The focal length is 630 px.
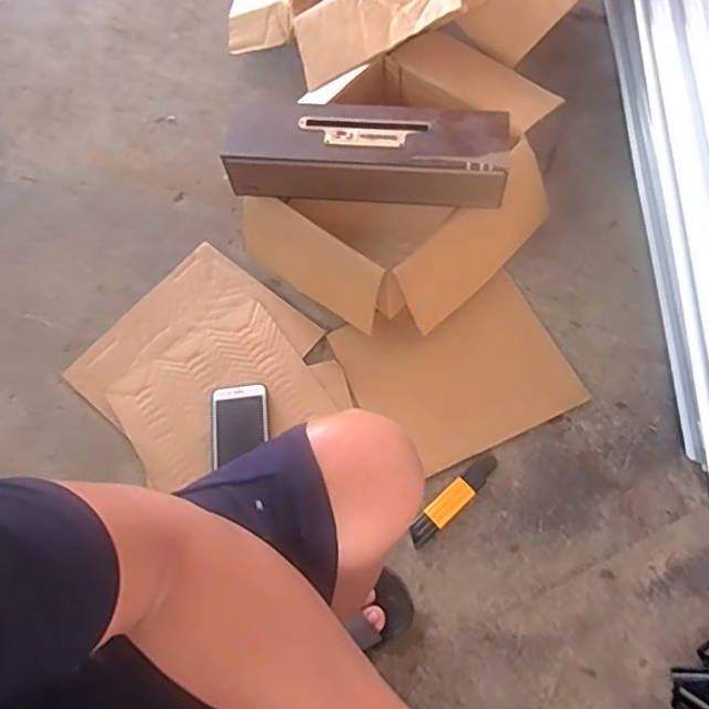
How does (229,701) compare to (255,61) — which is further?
(255,61)

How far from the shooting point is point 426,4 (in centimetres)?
91.7

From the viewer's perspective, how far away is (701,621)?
2.504ft

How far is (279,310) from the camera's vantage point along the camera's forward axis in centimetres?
96.9

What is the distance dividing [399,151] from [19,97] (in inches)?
32.12

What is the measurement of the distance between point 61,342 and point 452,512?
25.46 inches

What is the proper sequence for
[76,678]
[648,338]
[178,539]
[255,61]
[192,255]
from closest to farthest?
[178,539] → [76,678] → [648,338] → [192,255] → [255,61]

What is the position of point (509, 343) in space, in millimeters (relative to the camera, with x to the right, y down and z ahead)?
(222, -17, 891)

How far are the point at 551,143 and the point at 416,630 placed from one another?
80.5cm

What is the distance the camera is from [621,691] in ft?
2.446

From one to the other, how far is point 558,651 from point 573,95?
2.950 feet

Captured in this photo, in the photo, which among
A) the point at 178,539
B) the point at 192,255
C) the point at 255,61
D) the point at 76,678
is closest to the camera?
the point at 178,539

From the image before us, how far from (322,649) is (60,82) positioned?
3.898 feet

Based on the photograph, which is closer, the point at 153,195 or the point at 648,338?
the point at 648,338

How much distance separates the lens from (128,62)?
46.73 inches

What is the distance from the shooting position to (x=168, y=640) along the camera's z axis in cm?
37.7

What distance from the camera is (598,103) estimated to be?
1.088 metres

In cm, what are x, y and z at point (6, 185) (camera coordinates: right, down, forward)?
(-62.0, -30.2, 112.6)

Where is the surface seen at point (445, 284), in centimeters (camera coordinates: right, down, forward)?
(13.1, -10.1, 89.3)

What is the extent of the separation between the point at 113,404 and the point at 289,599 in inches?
24.92

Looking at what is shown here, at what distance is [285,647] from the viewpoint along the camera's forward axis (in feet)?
1.239

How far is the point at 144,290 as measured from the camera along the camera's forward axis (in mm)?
1006

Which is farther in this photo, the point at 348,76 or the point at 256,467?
the point at 348,76
